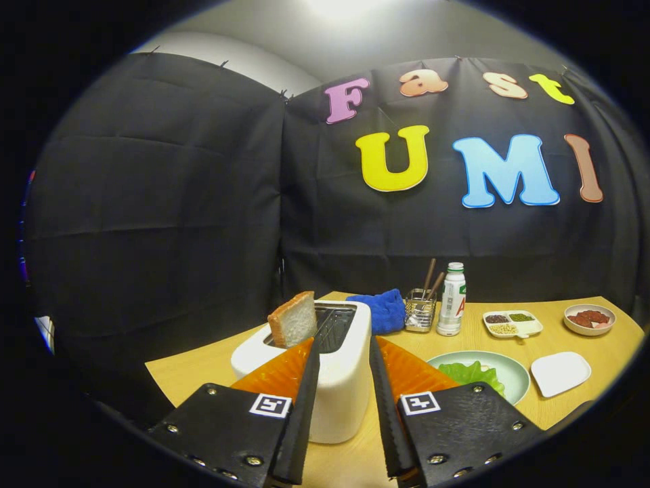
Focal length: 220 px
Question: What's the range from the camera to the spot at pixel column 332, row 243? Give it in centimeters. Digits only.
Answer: 100.0

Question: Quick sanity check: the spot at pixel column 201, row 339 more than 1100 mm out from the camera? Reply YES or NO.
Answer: NO

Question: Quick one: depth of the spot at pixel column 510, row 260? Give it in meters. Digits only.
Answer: 0.539

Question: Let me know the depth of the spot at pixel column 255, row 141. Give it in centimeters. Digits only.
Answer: 103.4

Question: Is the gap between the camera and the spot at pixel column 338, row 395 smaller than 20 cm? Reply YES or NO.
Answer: YES

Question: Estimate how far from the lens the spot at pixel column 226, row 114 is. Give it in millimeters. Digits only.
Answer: 851

